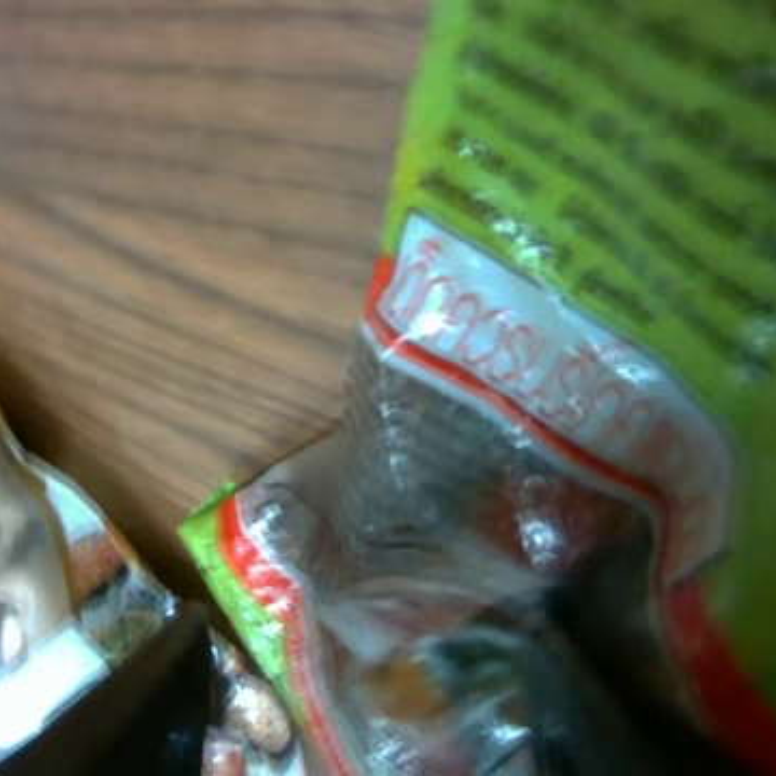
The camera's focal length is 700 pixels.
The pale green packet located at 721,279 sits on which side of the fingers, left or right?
right

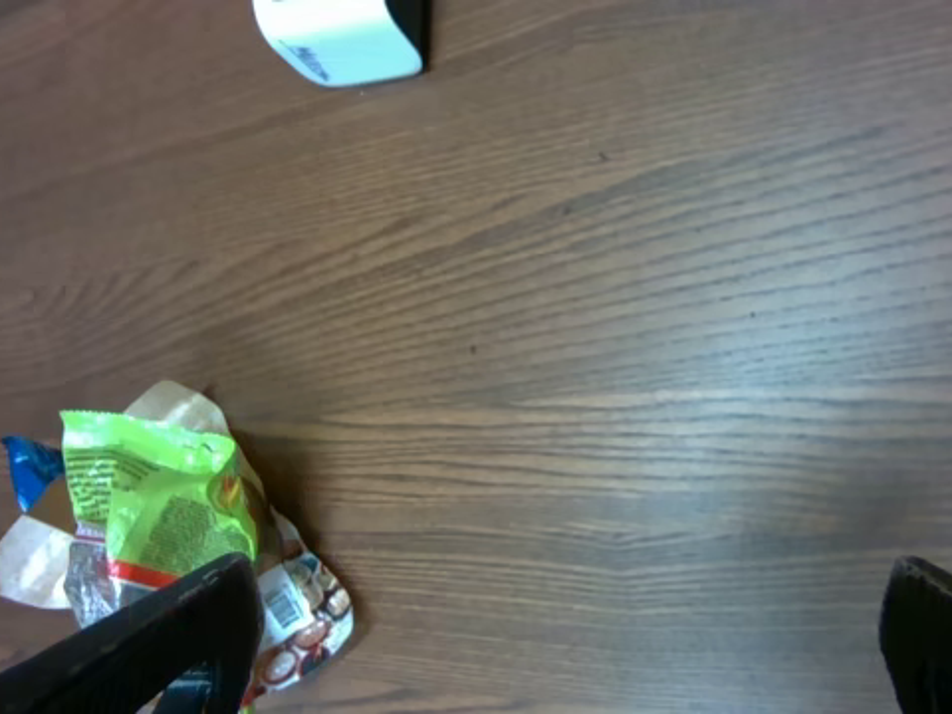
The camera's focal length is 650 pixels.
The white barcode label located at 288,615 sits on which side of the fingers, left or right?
left

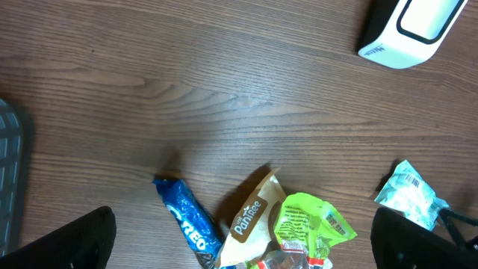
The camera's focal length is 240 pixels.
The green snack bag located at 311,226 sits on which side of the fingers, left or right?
right

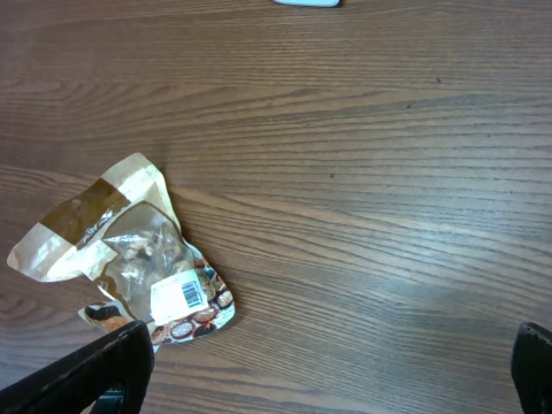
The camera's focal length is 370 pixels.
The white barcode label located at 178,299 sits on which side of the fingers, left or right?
left

